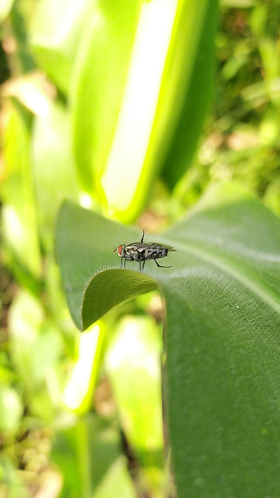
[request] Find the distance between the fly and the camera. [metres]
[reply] 0.078 meters
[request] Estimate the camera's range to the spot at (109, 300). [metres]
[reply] 0.055 meters
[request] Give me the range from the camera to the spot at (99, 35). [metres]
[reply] 0.096 meters
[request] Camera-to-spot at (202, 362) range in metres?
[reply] 0.050 meters
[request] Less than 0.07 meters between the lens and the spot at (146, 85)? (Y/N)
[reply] N
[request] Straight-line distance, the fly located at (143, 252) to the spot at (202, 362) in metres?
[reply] 0.031 meters
